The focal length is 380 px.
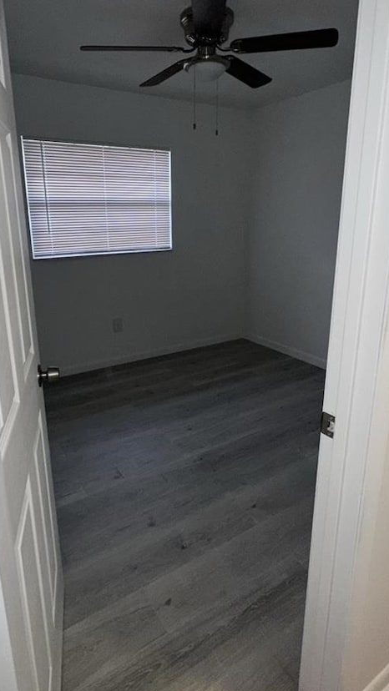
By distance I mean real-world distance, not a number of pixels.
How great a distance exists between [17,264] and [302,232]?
126 inches

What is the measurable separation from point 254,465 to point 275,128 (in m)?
3.16

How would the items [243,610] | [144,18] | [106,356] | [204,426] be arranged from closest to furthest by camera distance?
[243,610], [144,18], [204,426], [106,356]

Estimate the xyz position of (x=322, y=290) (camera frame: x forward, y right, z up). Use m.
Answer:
(3.60, 1.20, 0.53)

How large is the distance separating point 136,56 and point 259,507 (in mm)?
2790

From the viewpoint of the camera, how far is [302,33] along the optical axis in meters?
1.51

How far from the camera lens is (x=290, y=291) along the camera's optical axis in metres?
3.92

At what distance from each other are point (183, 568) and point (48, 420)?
1550mm

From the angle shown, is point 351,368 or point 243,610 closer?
point 351,368

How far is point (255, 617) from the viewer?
151cm

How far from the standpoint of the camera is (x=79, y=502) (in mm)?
2030

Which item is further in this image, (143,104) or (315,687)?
(143,104)

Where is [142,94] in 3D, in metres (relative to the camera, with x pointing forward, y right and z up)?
(3.16, -0.46, 2.20)

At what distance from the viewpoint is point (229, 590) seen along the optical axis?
1.60 metres

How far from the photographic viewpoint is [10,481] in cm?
72

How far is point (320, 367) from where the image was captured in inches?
146

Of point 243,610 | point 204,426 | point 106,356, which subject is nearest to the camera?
point 243,610

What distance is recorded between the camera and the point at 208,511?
199 centimetres

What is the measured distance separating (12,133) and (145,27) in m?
1.58

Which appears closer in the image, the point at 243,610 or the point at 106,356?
the point at 243,610

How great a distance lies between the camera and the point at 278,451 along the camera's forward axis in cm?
245

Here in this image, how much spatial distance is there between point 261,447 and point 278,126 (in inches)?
119

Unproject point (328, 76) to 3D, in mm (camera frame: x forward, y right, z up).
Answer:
(2852, 1043, 2105)
